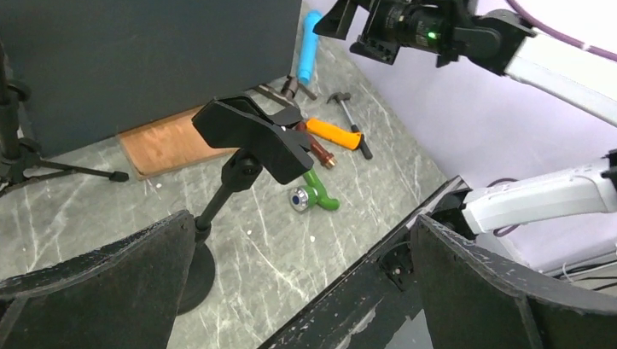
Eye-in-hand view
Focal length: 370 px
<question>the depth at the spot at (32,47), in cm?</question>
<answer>36.6 cm</answer>
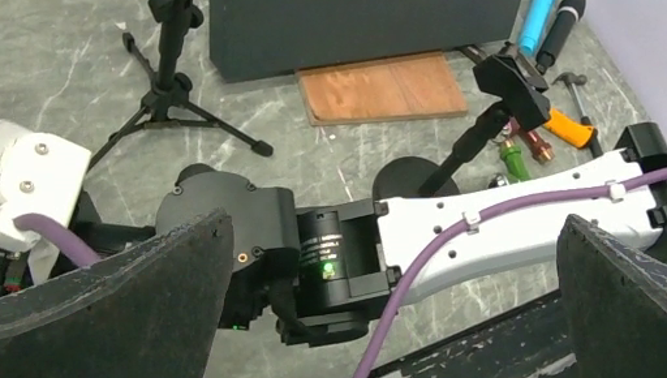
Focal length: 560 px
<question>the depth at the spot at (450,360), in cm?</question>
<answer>57.2 cm</answer>
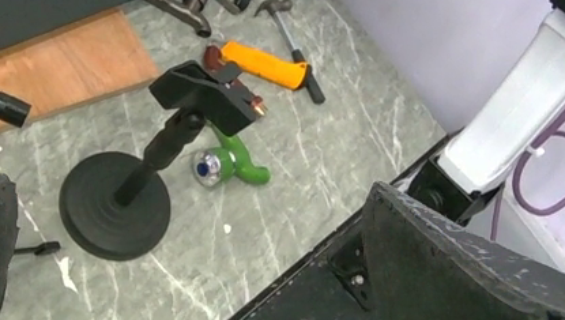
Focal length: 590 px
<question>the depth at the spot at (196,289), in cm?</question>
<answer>57.8 cm</answer>
